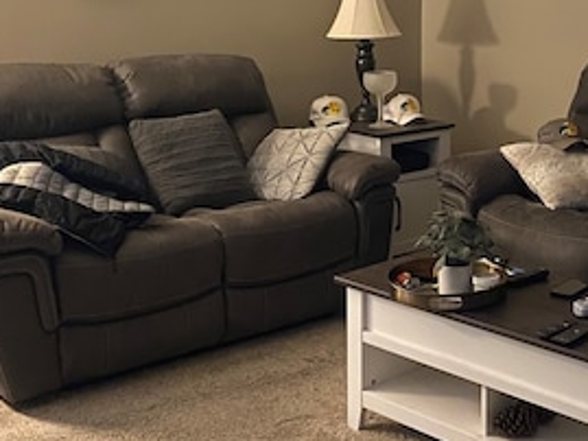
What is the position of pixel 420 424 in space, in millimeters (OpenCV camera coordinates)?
(365, 581, 3058)

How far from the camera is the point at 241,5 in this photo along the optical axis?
491cm

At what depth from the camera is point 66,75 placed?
4.13m

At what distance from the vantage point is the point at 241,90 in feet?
14.8

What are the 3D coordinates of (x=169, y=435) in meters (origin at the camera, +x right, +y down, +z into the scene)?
(-0.36, 0.63, 3.29)

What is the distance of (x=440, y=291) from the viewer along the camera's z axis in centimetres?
292

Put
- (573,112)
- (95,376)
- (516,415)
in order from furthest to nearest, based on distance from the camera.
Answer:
(573,112), (95,376), (516,415)

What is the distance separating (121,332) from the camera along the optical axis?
3.62 meters

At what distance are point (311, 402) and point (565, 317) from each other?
100cm

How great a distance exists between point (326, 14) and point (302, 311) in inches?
70.5

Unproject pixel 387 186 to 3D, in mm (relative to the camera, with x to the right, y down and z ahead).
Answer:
(376, -135, 4215)

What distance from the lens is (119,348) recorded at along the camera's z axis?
363cm

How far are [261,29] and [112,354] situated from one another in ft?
6.45

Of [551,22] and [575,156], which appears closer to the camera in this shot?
[575,156]

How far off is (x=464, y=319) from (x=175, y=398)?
1150 mm

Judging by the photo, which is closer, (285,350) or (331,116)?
(285,350)

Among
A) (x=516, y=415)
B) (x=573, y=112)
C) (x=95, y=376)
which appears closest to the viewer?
(x=516, y=415)

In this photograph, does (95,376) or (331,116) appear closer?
(95,376)

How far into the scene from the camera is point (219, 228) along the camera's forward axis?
3826 mm

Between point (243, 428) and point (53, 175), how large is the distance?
3.60ft

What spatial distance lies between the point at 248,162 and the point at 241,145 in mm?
99

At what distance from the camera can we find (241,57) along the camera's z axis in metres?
4.66

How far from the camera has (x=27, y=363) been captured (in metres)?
3.46
